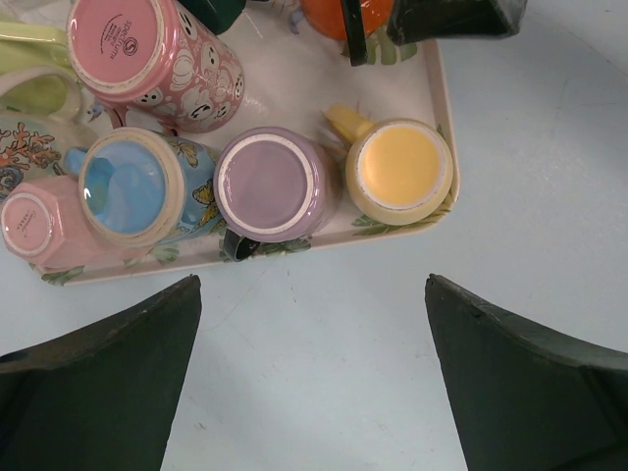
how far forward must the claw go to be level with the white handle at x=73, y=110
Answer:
I'd say 26.0 centimeters.
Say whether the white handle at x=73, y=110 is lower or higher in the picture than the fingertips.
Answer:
In the picture, the white handle at x=73, y=110 appears higher than the fingertips.
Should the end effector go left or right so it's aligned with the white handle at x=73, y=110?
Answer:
left
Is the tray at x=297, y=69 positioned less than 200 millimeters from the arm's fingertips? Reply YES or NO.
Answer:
NO
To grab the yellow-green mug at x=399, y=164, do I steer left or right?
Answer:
That's right.
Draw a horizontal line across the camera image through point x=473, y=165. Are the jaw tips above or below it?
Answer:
The jaw tips appear below point x=473, y=165 in the camera image.
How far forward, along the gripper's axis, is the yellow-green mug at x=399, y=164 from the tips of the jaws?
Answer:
10.5 centimeters more.
